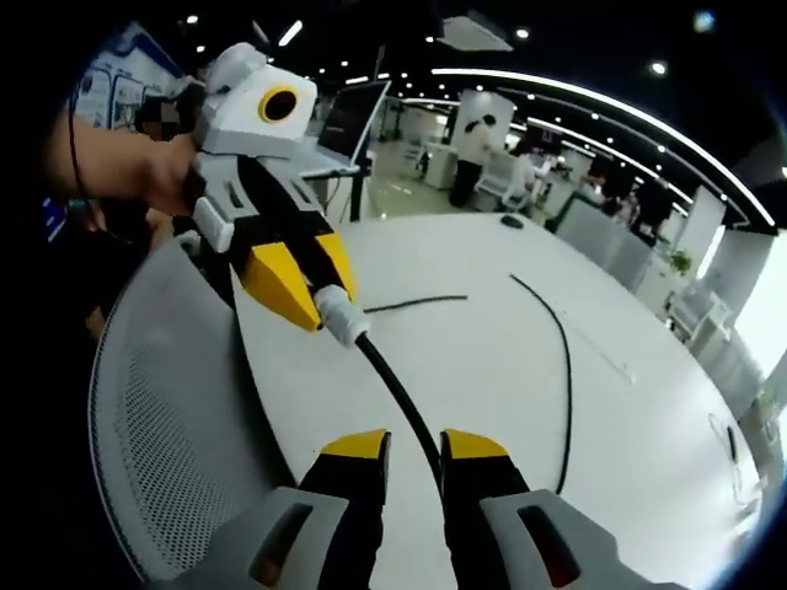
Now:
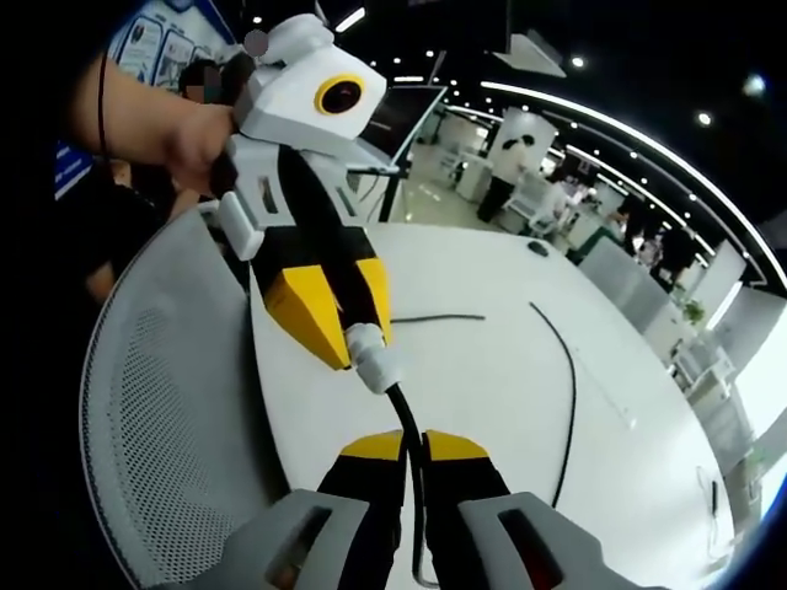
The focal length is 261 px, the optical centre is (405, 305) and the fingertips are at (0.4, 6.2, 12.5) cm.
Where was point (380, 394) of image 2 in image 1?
[352, 348]
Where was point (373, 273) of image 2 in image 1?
[332, 245]
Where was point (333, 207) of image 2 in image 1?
[289, 196]
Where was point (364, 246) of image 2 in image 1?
[321, 224]
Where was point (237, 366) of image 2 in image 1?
[232, 377]
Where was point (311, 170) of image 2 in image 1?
[266, 170]
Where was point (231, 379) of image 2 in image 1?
[229, 390]
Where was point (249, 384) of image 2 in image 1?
[246, 392]
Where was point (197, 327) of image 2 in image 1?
[190, 345]
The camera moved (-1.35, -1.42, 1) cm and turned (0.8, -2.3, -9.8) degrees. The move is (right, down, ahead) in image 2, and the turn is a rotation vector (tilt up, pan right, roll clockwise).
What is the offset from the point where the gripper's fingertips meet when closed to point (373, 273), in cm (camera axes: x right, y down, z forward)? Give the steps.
Same point in image 1: (332, 245)
Lens distortion: too large to triangulate
Depth ≈ 13.4 cm
Right of the camera = (x - centre x) · depth / focal length = (373 - 405) · 13.4 / 261 = -1.6 cm
Down from the camera = (y - centre y) · depth / focal length = (273 - 305) · 13.4 / 261 = -1.6 cm
From the fingertips = (right, down, depth) - fingertips = (-1.6, -1.6, 13.4) - (0.4, 6.2, 12.5) = (-2.0, -7.8, 0.9) cm
Would the fingertips close on that exact spot? no
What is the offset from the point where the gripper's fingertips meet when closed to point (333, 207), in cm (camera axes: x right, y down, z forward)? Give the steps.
Same point in image 1: (289, 196)
Lens distortion: too large to triangulate
Depth ≈ 13.3 cm
Right of the camera ≈ -4.0 cm
Down from the camera ≈ -5.5 cm
From the fingertips = (right, down, depth) - fingertips = (-4.0, -5.5, 13.3) - (0.4, 6.2, 12.5) = (-4.4, -11.7, 0.8) cm
Would the fingertips close on that exact spot? no
